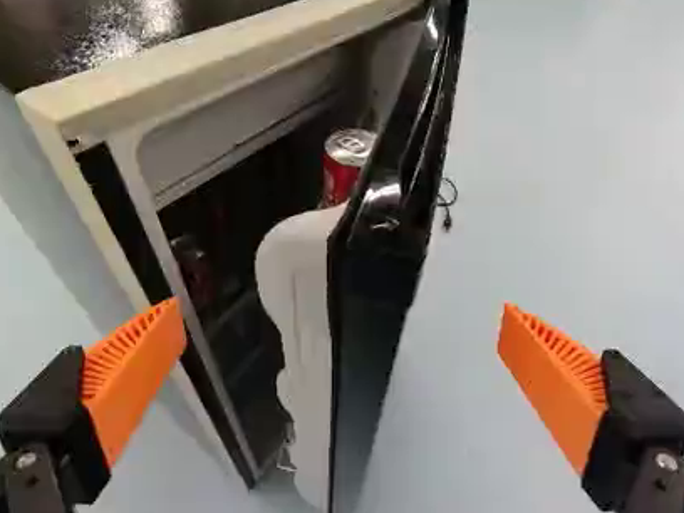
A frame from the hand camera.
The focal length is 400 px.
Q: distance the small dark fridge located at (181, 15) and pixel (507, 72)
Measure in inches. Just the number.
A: 88.8
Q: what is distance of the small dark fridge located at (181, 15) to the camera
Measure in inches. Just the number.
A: 12.7
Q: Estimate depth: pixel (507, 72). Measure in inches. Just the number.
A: 84.2
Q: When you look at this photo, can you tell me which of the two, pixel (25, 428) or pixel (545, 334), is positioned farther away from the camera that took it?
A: pixel (545, 334)
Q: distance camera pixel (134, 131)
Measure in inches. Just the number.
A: 9.8
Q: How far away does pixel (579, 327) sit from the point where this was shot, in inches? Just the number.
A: 41.6
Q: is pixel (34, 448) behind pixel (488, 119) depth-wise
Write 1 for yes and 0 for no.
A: 0
